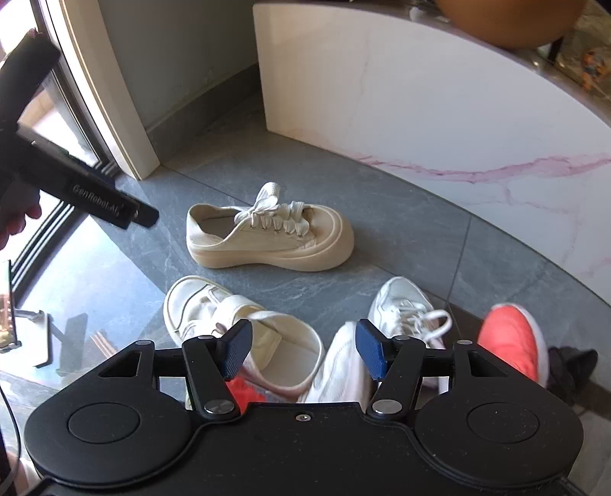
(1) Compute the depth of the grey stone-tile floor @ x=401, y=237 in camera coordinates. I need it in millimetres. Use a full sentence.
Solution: In this image, the depth of the grey stone-tile floor @ x=401, y=237 is roughly 420 millimetres.
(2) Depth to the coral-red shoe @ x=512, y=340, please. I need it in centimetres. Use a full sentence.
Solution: From where the picture was taken, the coral-red shoe @ x=512, y=340 is about 20.3 centimetres away.
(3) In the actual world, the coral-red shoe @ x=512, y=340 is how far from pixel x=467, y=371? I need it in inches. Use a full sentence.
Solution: The coral-red shoe @ x=512, y=340 and pixel x=467, y=371 are 8.4 inches apart.
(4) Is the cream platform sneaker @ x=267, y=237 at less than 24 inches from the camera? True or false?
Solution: true
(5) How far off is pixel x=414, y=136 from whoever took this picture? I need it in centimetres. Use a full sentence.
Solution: In this image, the depth of pixel x=414, y=136 is roughly 40.9 centimetres.
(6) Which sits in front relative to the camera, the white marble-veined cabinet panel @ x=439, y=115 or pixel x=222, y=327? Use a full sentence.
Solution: Checking the white marble-veined cabinet panel @ x=439, y=115 against pixel x=222, y=327, the one with less depth is pixel x=222, y=327.
